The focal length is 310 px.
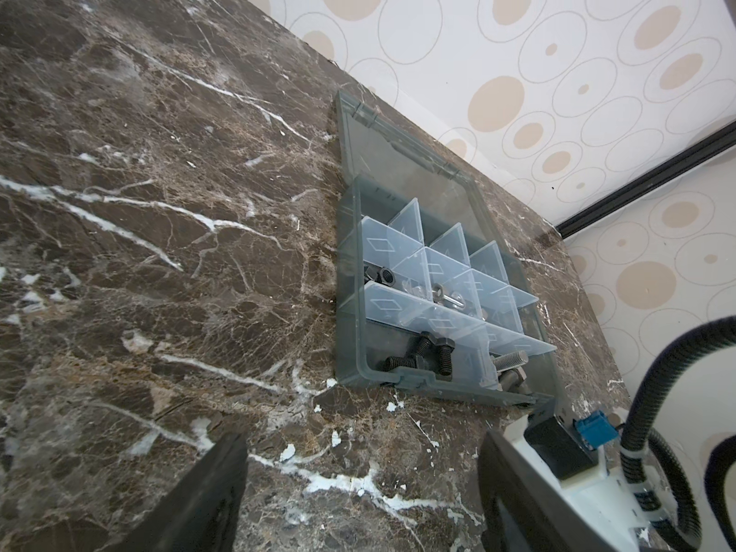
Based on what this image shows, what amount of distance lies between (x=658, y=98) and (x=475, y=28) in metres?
0.403

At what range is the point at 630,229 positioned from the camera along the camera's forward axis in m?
0.767

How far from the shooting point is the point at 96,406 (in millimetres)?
167

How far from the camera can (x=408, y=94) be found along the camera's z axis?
0.593 meters

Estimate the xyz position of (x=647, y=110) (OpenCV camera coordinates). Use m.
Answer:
(0.560, -0.311, 0.634)

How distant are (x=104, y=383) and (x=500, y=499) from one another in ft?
0.678

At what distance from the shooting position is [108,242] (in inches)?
8.03

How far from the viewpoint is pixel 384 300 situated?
273 millimetres

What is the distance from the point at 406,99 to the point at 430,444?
559mm

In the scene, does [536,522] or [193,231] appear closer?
[536,522]

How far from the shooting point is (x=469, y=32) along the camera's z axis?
0.522 metres

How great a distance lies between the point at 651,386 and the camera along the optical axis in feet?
0.523

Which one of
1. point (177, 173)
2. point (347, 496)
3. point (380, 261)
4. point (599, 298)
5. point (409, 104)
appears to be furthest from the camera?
point (599, 298)

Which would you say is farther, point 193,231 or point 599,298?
point 599,298

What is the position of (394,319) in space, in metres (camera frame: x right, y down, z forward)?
(0.025, 0.040, 0.306)

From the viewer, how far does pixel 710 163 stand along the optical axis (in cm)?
68.3

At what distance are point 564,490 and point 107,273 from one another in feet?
1.007

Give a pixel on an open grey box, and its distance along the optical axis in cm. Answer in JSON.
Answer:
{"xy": [356, 373], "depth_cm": 22.7}
